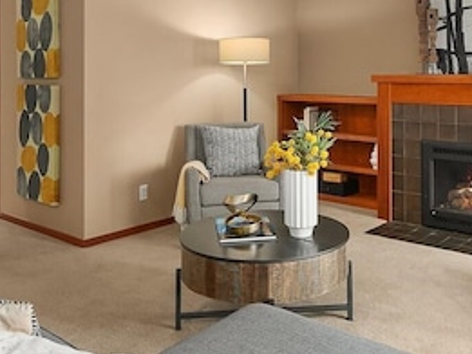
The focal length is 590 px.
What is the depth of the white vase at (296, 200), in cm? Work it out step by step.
Edge pixels: (297, 170), (300, 239)
Real size ≈ 34.6 cm
Apparent size = √((300 − 297)² + (239 − 170)²) = 69 px
Depth = focal length × real size / apparent size = 590 × 34.6 / 69 = 295.9 cm
